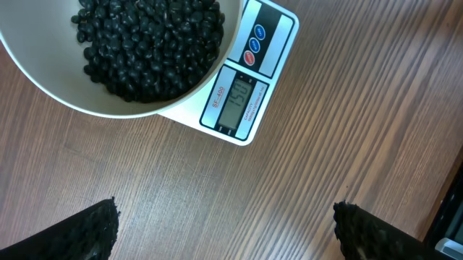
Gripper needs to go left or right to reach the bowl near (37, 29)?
left

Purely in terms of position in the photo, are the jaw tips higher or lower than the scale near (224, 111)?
lower

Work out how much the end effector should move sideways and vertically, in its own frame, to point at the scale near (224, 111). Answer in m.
left 0.007 meters, down 0.020 meters

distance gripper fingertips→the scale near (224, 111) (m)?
0.166 meters

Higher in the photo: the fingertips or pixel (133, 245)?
the fingertips

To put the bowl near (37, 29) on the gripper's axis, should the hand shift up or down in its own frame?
up

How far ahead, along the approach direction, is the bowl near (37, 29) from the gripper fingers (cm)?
12.8 centimeters

